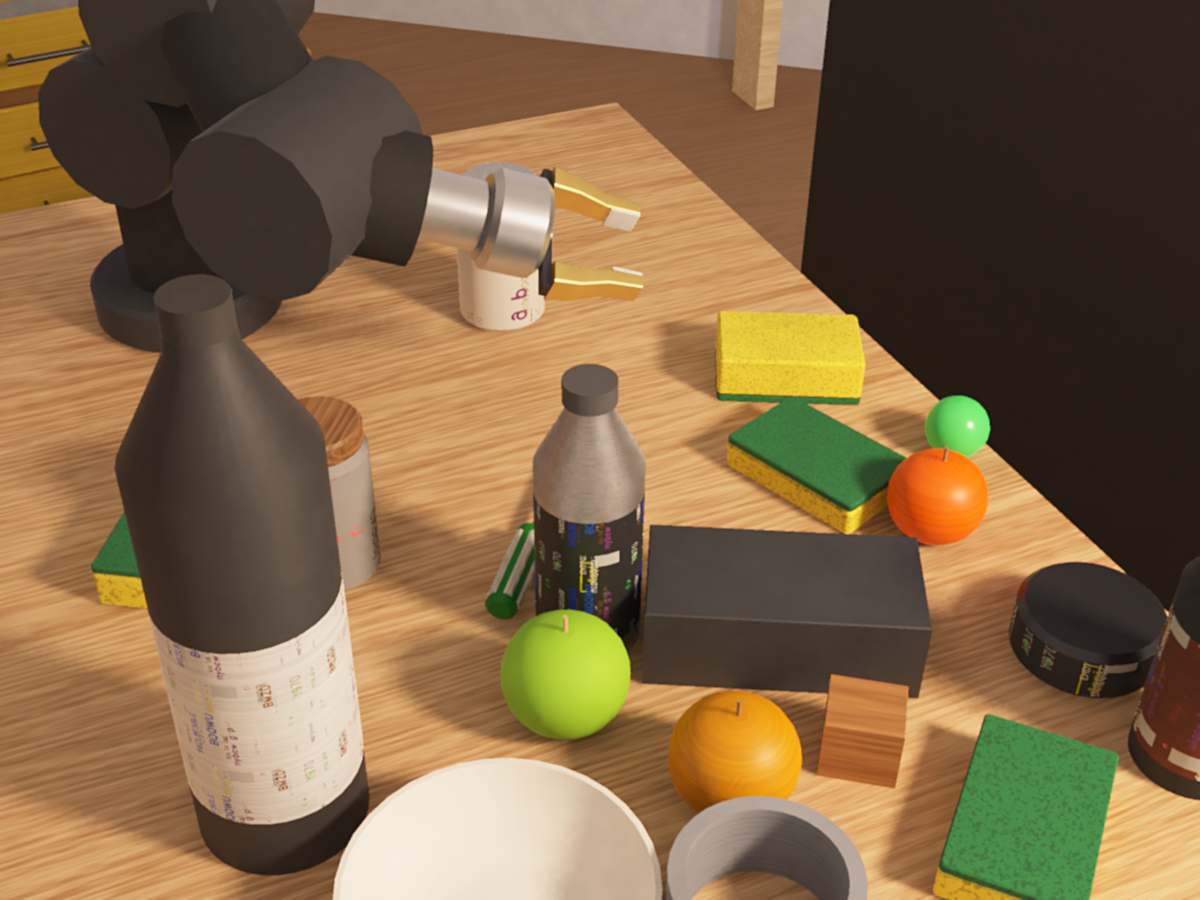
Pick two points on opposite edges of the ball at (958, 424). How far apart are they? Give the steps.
Actual size ≈ 4.2 cm
Endpoints: (926, 417), (988, 432)
Size in the image = √((988 − 926)² + (432 − 417)²) = 64 px
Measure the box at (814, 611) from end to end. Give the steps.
Actual size ≈ 15.6 cm
Endpoints: (645, 603), (930, 618)
Size in the image = √((930 − 645)² + (618 − 603)²) = 285 px
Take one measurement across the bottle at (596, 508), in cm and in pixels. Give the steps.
Actual size ≈ 6.0 cm
Endpoints: (533, 508), (644, 508)
Size in the image = 644 − 533 = 111 px
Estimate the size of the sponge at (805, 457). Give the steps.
Actual size ≈ 10.9 cm
Endpoints: (745, 424), (887, 502)
Size in the image = √((887 − 745)² + (502 − 424)²) = 162 px
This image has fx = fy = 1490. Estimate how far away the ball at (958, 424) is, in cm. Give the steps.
Distance from the camera = focal length × actual size / size in the image = 1490 × 4.2 / 64 = 97.8 cm
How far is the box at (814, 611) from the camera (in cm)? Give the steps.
Distance from the camera = focal length × actual size / size in the image = 1490 × 15.6 / 285 = 81.6 cm
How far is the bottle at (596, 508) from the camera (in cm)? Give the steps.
Distance from the camera = focal length × actual size / size in the image = 1490 × 6.0 / 111 = 80.5 cm
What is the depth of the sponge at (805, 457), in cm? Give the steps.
Distance from the camera = focal length × actual size / size in the image = 1490 × 10.9 / 162 = 100.3 cm
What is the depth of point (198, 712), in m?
0.677
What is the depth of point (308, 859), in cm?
74.2
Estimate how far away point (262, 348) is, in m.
1.119
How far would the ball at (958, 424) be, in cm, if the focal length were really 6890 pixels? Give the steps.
Distance from the camera = focal length × actual size / size in the image = 6890 × 4.2 / 64 = 452.2 cm
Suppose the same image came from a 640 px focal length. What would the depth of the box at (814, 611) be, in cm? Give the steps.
Distance from the camera = focal length × actual size / size in the image = 640 × 15.6 / 285 = 35.0 cm
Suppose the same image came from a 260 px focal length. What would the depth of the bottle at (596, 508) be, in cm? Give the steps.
Distance from the camera = focal length × actual size / size in the image = 260 × 6.0 / 111 = 14.1 cm
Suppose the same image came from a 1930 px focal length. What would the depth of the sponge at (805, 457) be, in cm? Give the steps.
Distance from the camera = focal length × actual size / size in the image = 1930 × 10.9 / 162 = 129.9 cm
